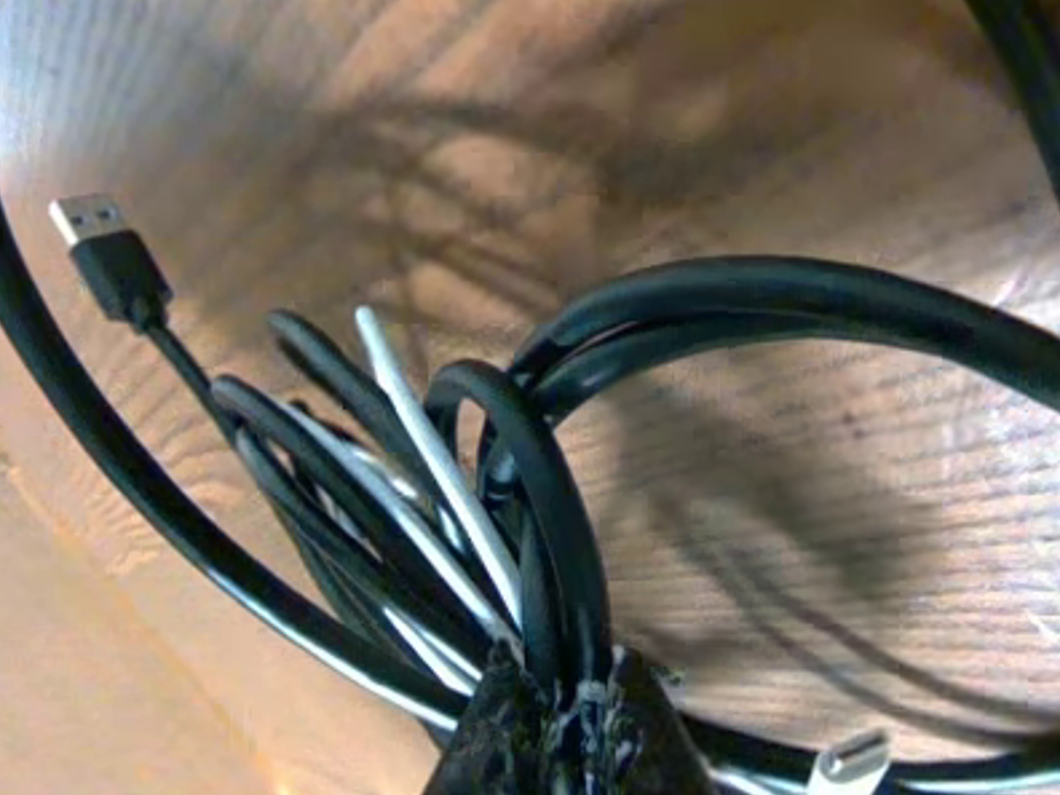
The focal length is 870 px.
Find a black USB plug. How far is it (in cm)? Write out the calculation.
Position in the image: (108, 247)
Opposite edges: (85, 275), (143, 243)
Span in pixels = sqrt((143 - 85)^2 + (275 - 243)^2) = 66 px
Physical span: about 1.3 cm
Depth = focal length * physical span / span in pixels = 870 * 1.3 / 66 = 17.1 cm
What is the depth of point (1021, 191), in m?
0.086
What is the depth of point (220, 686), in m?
0.688
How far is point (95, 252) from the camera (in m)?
0.168
